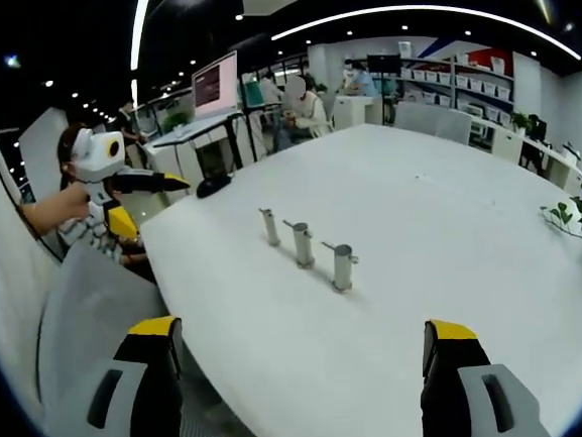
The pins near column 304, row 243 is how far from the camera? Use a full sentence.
The estimated depth of the pins near column 304, row 243 from the camera is 0.272 m.
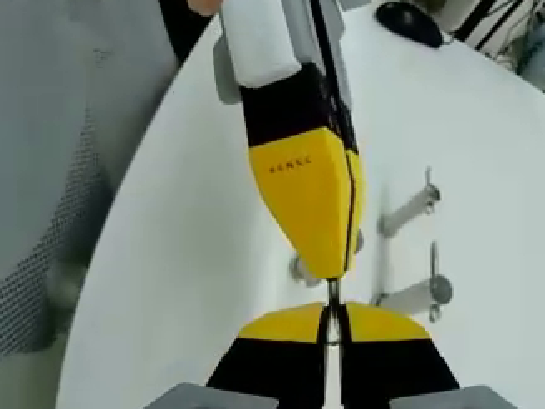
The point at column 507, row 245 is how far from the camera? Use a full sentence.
The estimated depth of the point at column 507, row 245 from the camera is 0.301 m.
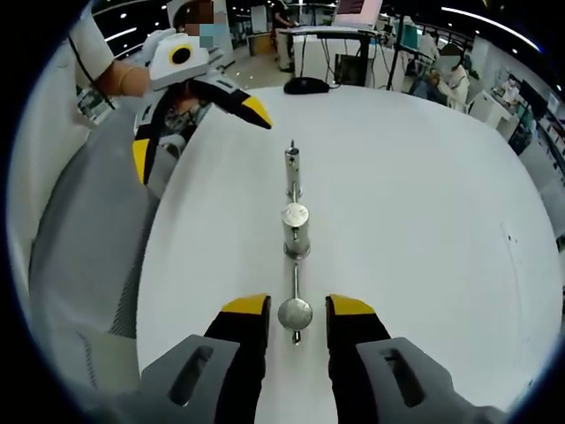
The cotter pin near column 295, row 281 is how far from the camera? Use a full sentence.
The estimated depth of the cotter pin near column 295, row 281 from the camera is 0.166 m.
